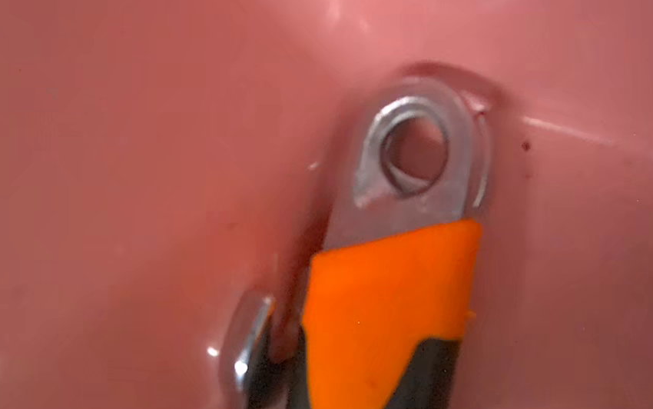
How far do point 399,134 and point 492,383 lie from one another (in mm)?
46

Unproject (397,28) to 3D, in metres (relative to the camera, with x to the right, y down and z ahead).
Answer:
(0.012, -0.027, 0.092)

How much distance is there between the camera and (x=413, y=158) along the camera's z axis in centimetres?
9.5

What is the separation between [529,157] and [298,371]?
54 mm

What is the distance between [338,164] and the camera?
0.342 feet

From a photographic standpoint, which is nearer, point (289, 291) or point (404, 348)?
point (404, 348)

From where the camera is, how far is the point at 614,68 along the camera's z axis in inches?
3.28

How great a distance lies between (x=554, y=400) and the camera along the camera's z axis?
89mm

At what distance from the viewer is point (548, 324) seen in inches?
3.56

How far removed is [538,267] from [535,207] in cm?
1.0

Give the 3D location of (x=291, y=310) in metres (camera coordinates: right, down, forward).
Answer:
(-0.007, 0.020, 0.104)

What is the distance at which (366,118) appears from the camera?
0.09 metres

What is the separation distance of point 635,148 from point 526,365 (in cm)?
3.8

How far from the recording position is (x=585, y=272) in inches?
3.49

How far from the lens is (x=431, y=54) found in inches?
3.69

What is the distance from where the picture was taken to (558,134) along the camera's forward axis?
9.0cm

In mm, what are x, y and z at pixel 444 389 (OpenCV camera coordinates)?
(20, 29, 82)
